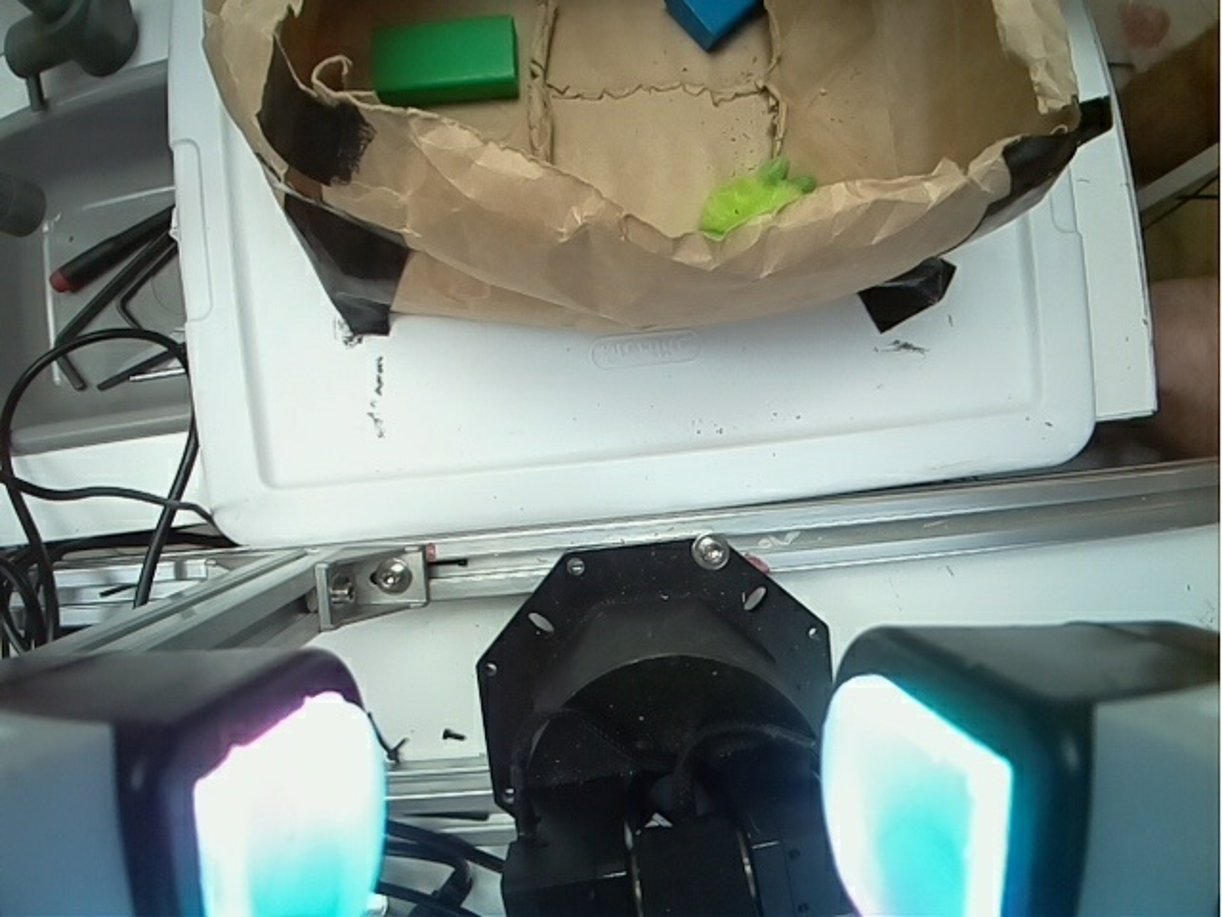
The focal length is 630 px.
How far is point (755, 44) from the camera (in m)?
0.257
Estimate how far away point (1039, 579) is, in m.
0.283
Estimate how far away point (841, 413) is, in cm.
27.5
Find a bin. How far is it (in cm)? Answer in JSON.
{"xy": [632, 249], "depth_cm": 14.6}
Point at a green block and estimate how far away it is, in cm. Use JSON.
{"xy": [447, 60], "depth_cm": 24.9}
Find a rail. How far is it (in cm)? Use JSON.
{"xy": [766, 533], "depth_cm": 27.6}
